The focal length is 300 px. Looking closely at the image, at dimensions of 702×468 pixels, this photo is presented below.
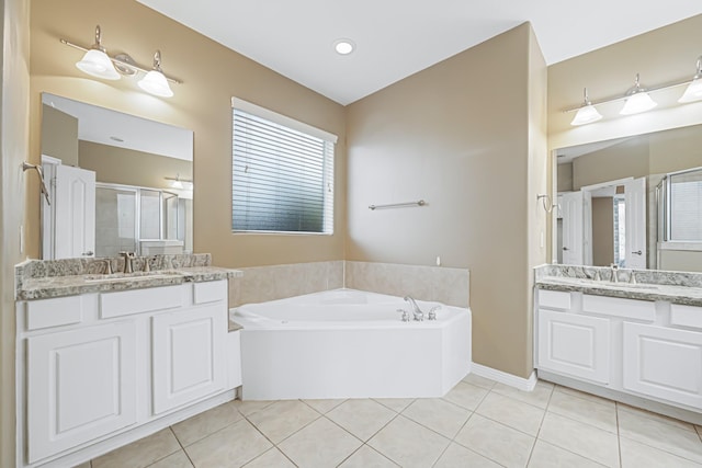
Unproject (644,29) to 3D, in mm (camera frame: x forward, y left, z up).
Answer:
(2203, -2170, 1517)

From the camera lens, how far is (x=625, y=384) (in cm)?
197

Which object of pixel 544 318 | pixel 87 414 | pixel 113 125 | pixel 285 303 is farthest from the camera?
pixel 285 303

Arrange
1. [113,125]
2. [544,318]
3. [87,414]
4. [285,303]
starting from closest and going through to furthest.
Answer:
[87,414] < [113,125] < [544,318] < [285,303]

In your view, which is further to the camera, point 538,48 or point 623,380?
point 538,48

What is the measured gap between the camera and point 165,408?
169cm

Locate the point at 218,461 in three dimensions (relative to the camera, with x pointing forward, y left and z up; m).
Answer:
(1.49, 0.66, -1.14)

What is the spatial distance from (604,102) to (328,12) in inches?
89.4

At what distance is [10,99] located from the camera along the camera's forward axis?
123 centimetres

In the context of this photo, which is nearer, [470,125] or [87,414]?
[87,414]

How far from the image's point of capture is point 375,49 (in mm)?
2582

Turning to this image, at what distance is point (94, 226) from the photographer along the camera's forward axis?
1.84 metres

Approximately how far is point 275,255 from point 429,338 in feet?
5.21

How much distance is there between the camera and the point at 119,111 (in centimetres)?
196

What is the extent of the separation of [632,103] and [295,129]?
2.80 meters

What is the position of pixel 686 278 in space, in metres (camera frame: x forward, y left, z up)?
(2.08, -2.34, -0.31)

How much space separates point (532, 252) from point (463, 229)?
1.80ft

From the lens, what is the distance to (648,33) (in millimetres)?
2221

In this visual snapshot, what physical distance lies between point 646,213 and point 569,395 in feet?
4.86

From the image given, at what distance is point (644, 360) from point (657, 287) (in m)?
0.52

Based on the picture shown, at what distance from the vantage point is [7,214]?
1.18 m

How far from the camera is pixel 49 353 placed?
134cm

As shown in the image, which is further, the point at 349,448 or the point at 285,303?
the point at 285,303
